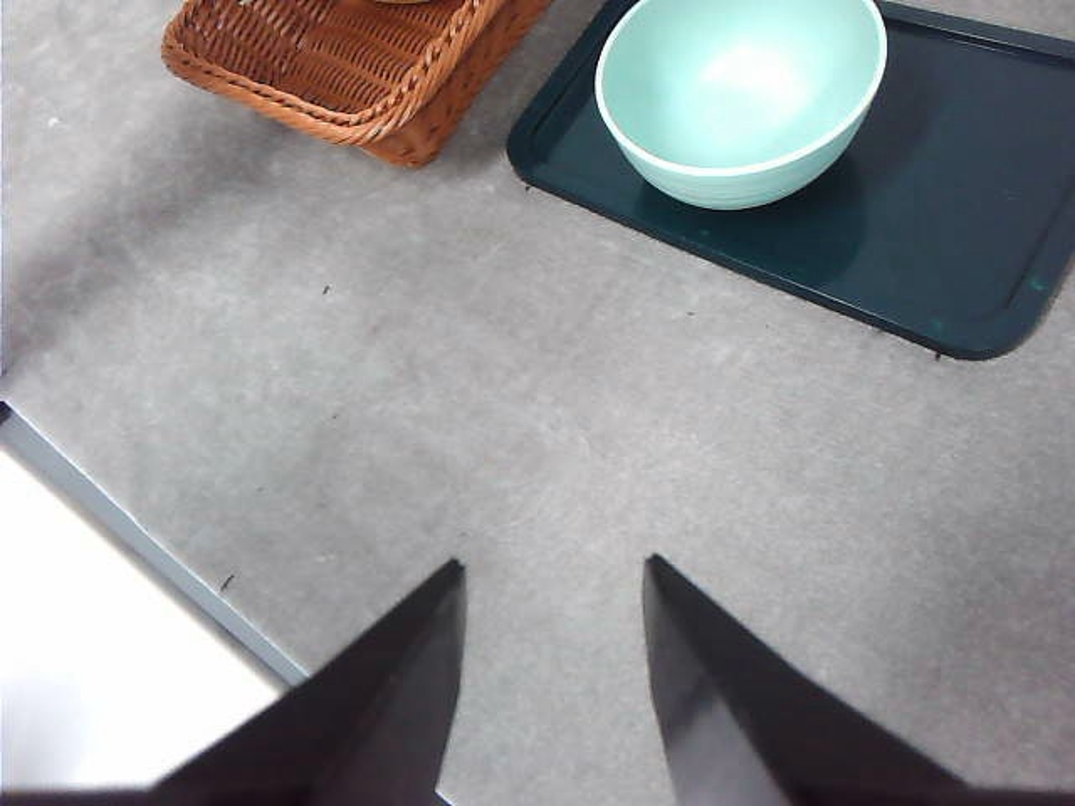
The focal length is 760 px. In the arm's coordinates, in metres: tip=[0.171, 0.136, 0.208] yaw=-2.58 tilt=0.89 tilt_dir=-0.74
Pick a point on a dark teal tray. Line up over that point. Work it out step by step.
Dark teal tray: pixel (934, 235)
Where the gripper would land: (706, 702)
Offset right in the picture ≈ 0.113 m
Offset up in the picture ≈ 0.184 m
Picture right, in the arm's axes = (cos(yaw), sin(yaw)) = (cos(-2.58), sin(-2.58)) = (-0.846, -0.533)
Picture up, in the arm's axes = (-sin(yaw), cos(yaw)) = (0.533, -0.846)
Move = offset right × picture right + offset up × picture up = 0.113 × (-0.846, -0.533) + 0.184 × (0.533, -0.846) = (0.002, -0.216) m
Goal = tip + move = (0.171, 0.136) + (0.002, -0.216) = (0.173, -0.080) m
Length of the move = √(0.002² + (-0.216)²) = 0.216 m
Lined up already (within 0.02 m)? 0.216 ≥ 0.02, so no
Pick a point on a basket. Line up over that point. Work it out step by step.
Basket: pixel (378, 76)
Where the gripper would land: (706, 702)
Offset right in the picture ≈ -0.161 m
Offset up in the picture ≈ 0.349 m
Picture right, in the arm's axes = (cos(yaw), sin(yaw)) = (cos(-2.58), sin(-2.58)) = (-0.846, -0.533)
Picture up, in the arm's axes = (-sin(yaw), cos(yaw)) = (0.533, -0.846)
Move = offset right × picture right + offset up × picture up = -0.161 × (-0.846, -0.533) + 0.349 × (0.533, -0.846) = (0.322, -0.209) m
Goal = tip + move = (0.171, 0.136) + (0.322, -0.209) = (0.493, -0.073) m
Length of the move = √(0.322² + (-0.209)²) = 0.384 m
Lined up already (within 0.02 m)? 0.384 ≥ 0.02, so no
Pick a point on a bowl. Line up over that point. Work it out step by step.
Bowl: pixel (733, 99)
Where the gripper would land: (706, 702)
Offset right in the picture ≈ 0.038 m
Offset up in the picture ≈ 0.277 m
Picture right, in the arm's axes = (cos(yaw), sin(yaw)) = (cos(-2.58), sin(-2.58)) = (-0.846, -0.533)
Picture up, in the arm's axes = (-sin(yaw), cos(yaw)) = (0.533, -0.846)
Move = offset right × picture right + offset up × picture up = 0.038 × (-0.846, -0.533) + 0.277 × (0.533, -0.846) = (0.115, -0.255) m
Goal = tip + move = (0.171, 0.136) + (0.115, -0.255) = (0.286, -0.119) m
Length of the move = √(0.115² + (-0.255)²) = 0.280 m
Lined up already (within 0.02 m)? 0.280 ≥ 0.02, so no
